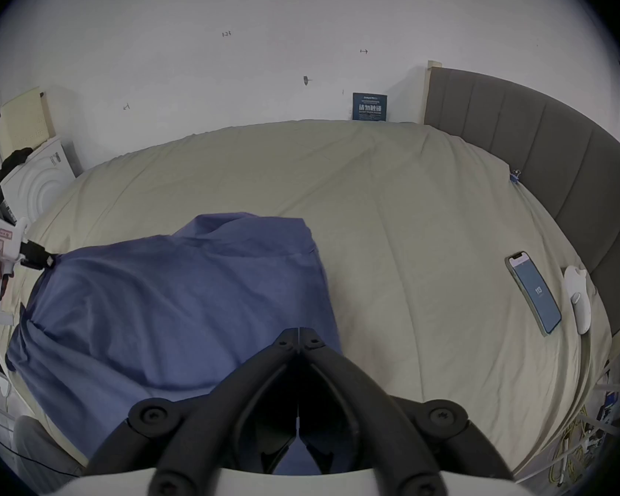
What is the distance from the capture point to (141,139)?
0.824m

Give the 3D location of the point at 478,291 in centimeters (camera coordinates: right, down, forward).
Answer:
(22.0, 5.8, 21.5)

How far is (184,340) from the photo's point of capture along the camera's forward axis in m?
0.168

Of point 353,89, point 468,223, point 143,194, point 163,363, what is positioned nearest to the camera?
point 163,363

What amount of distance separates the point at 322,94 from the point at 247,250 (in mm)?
941

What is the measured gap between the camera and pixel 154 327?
0.170 m

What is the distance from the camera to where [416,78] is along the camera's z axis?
73.2 centimetres

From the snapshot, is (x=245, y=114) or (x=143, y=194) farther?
(x=245, y=114)

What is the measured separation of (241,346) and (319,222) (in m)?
0.198

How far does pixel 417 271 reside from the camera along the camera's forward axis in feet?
0.793

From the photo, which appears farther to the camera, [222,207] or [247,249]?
[222,207]

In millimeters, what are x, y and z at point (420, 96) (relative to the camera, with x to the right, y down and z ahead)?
(582, -768, 800)

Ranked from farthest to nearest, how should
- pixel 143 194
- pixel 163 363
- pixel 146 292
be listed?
pixel 143 194
pixel 146 292
pixel 163 363

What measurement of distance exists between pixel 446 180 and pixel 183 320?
1.702 ft

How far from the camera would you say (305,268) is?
210 millimetres

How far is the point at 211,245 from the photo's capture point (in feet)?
0.747

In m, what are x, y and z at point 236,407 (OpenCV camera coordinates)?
(-0.022, 0.049, 0.049)

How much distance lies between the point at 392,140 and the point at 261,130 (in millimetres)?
481

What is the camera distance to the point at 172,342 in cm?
16.6

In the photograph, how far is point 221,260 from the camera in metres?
0.215

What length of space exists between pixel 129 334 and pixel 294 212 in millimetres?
280

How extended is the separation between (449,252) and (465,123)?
0.650 metres
